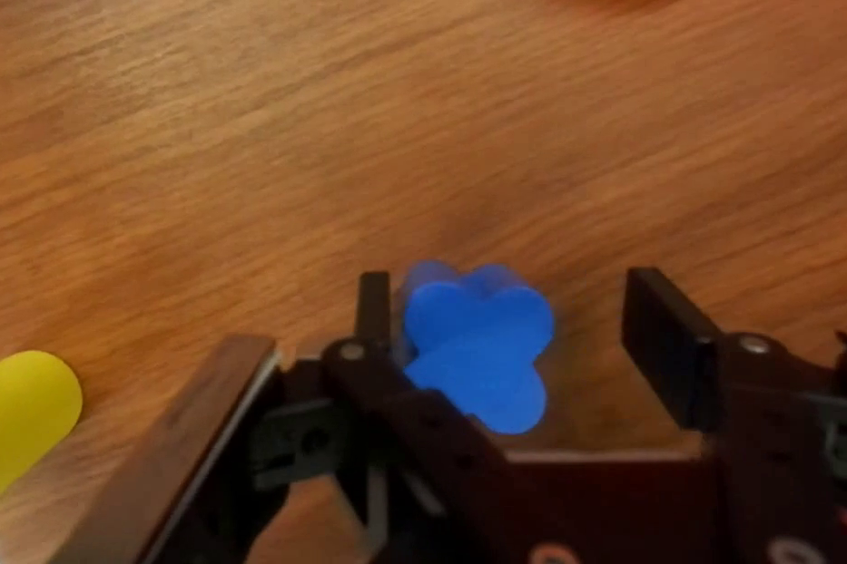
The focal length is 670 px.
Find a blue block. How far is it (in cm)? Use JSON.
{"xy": [476, 316], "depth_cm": 15.4}
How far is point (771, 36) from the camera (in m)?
0.185
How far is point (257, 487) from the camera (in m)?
0.115
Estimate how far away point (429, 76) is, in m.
0.188
